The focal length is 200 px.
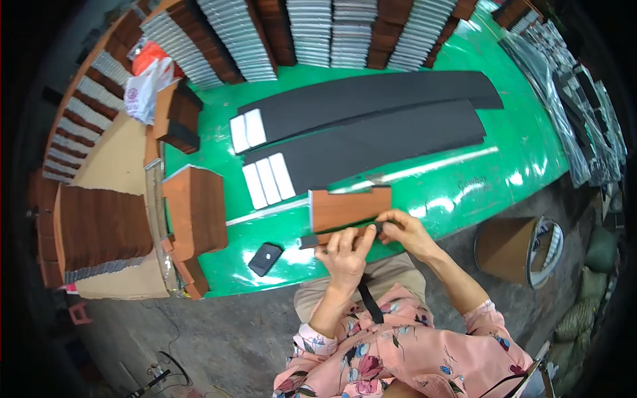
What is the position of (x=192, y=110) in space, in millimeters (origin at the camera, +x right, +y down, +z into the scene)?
(-344, -227, 396)

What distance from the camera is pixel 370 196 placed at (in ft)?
1.211

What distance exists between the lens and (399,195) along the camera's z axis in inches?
15.65

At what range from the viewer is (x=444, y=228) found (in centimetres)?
38.4

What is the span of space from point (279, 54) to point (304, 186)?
1.073ft

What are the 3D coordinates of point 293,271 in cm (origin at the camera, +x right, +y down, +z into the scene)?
(-6.8, 14.1, 38.0)

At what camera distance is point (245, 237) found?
387 mm

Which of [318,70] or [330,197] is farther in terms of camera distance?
[318,70]

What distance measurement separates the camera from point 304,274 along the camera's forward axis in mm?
381

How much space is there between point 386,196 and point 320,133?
17.6cm

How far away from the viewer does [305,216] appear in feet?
1.300

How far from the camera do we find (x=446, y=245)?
1.164m

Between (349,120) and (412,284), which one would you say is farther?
(412,284)

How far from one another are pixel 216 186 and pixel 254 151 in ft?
0.351

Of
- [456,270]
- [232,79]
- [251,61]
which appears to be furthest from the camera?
[232,79]

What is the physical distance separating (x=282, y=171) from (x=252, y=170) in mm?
62

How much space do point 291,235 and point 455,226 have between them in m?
0.351

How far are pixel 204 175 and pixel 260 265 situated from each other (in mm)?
205

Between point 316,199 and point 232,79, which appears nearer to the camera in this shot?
point 316,199

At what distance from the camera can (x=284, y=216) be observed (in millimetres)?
396

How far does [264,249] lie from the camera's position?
1.210ft

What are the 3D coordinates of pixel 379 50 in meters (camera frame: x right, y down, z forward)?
(0.117, -0.340, 0.359)

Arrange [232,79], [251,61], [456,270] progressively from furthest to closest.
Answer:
1. [232,79]
2. [251,61]
3. [456,270]
